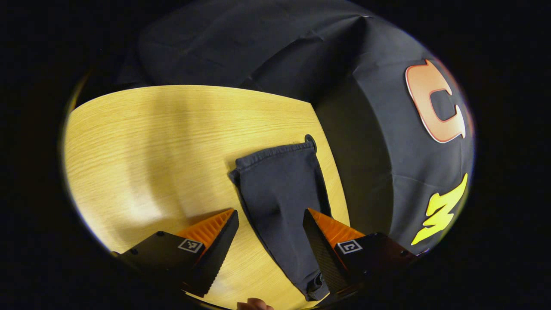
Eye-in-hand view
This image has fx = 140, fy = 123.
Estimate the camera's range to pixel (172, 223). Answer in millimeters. Estimated at 98 mm.
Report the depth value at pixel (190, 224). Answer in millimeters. Somewhere near 112 mm.
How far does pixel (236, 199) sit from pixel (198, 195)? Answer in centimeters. Approximately 5.0 cm.
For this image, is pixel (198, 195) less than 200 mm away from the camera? Yes.
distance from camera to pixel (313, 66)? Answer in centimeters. Looks like 33.6 cm.
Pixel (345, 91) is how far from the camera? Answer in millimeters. It's 306 mm away.
